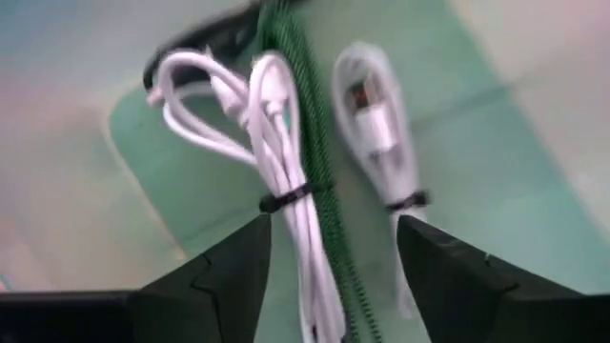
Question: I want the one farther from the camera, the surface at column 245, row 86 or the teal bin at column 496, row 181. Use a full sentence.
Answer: Between the surface at column 245, row 86 and the teal bin at column 496, row 181, the object deeper in the scene is the teal bin at column 496, row 181.

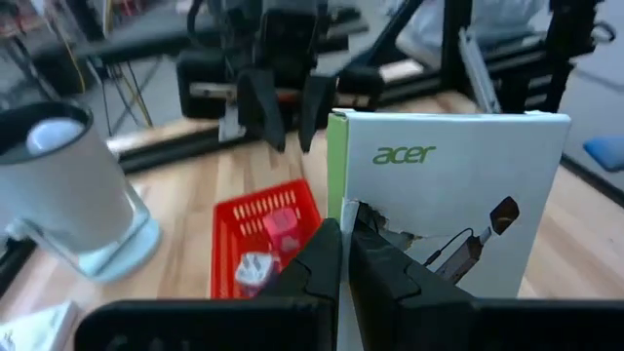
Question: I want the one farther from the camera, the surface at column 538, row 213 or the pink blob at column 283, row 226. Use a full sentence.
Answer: Between the surface at column 538, row 213 and the pink blob at column 283, row 226, the object deeper in the scene is the pink blob at column 283, row 226.

